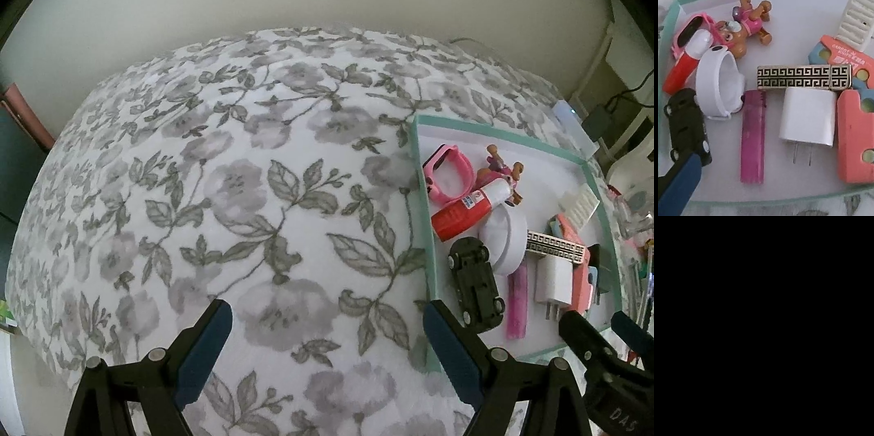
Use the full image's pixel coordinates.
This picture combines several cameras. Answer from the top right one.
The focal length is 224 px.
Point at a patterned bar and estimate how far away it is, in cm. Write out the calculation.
Pixel: (804, 76)
Opposite edges: (757, 77), (852, 77)
Size in the image = 852 - 757 = 95 px
Real size ≈ 8.1 cm
Distance from the camera = focal length × real size / size in the image = 224 × 8.1 / 95 = 19.1 cm
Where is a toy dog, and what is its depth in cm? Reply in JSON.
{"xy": [744, 29], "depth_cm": 21.0}
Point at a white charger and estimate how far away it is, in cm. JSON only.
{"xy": [808, 118], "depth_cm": 16.6}
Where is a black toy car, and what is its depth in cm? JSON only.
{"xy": [687, 122], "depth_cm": 17.7}
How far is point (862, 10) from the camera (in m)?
0.179
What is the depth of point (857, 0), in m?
0.179
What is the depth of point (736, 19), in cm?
21.9
